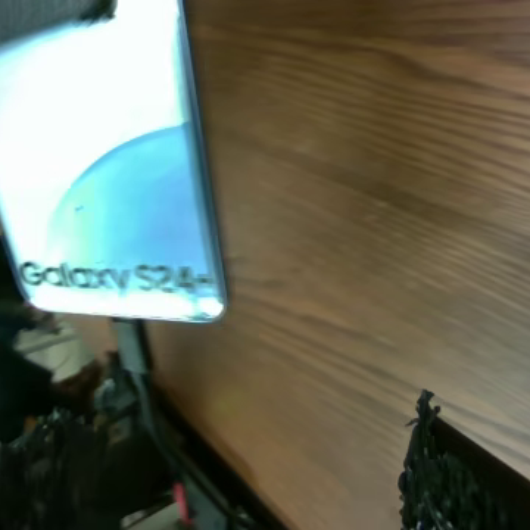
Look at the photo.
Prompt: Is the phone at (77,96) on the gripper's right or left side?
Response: Looks like left.

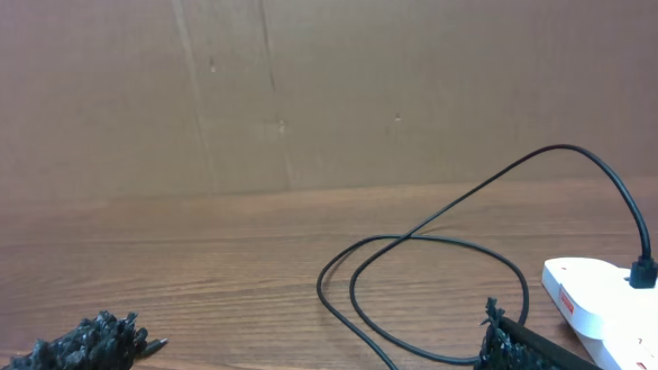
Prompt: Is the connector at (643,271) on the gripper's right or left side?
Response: Looks like right.

